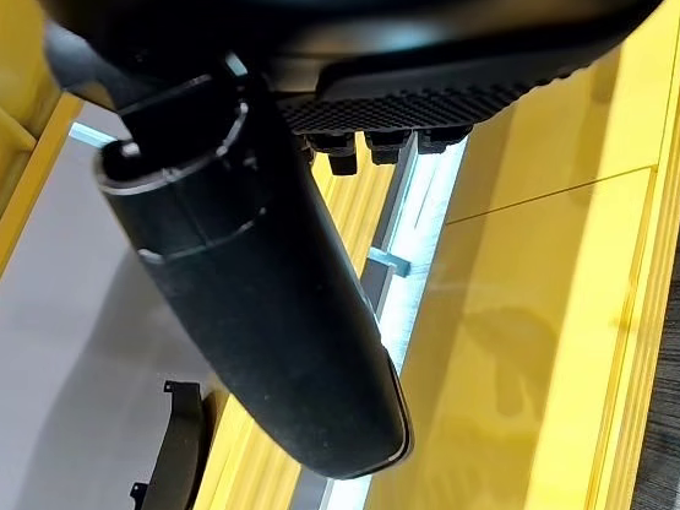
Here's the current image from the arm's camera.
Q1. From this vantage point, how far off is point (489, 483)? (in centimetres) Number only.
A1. 44.2

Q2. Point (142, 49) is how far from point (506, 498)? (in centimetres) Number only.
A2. 51.9

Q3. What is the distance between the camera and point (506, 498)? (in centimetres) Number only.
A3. 41.1

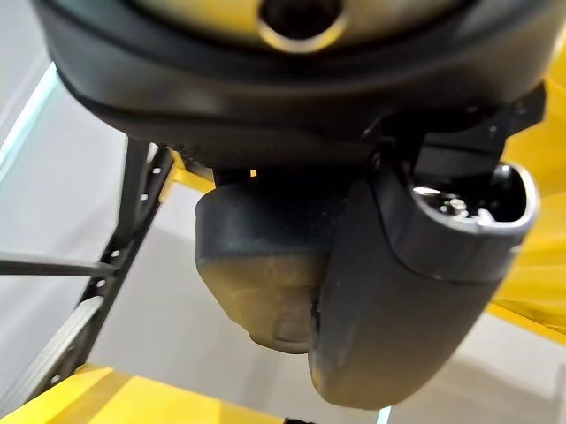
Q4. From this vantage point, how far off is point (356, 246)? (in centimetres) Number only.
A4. 7.0

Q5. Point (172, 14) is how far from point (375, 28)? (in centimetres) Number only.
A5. 3.4

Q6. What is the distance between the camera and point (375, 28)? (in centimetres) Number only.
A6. 4.7

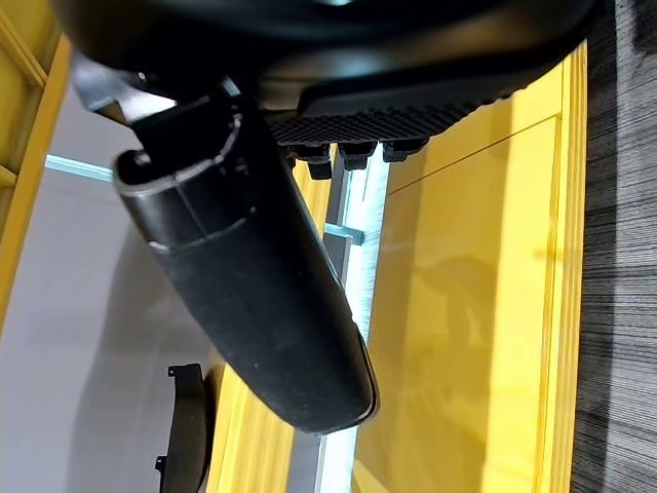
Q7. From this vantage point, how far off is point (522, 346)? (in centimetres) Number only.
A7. 37.9

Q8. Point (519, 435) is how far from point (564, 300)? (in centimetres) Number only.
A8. 16.1

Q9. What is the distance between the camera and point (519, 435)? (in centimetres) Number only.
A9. 35.3

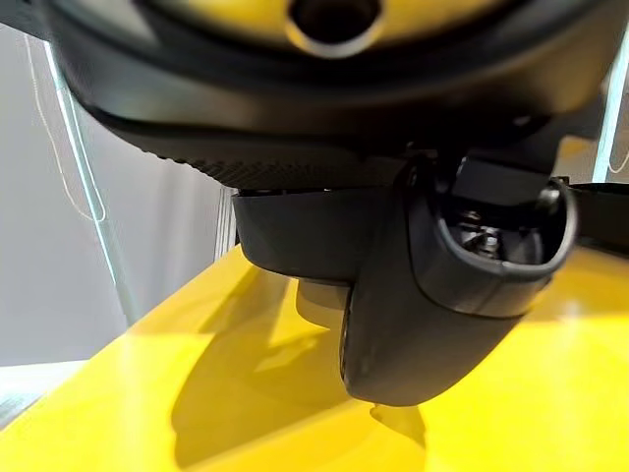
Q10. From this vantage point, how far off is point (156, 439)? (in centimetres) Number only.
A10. 10.8

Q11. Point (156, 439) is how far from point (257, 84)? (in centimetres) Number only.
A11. 12.3

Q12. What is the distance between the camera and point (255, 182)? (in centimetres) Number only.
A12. 7.7

